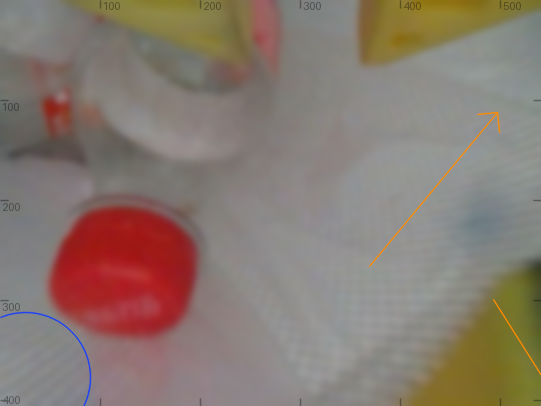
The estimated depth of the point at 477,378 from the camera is 59 mm.
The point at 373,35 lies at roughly 78 mm from the camera.
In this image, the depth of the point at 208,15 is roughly 73 mm.
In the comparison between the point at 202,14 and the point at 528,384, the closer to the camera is the point at 528,384.
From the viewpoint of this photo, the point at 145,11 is 73 mm away.
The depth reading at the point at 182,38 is 81 mm.
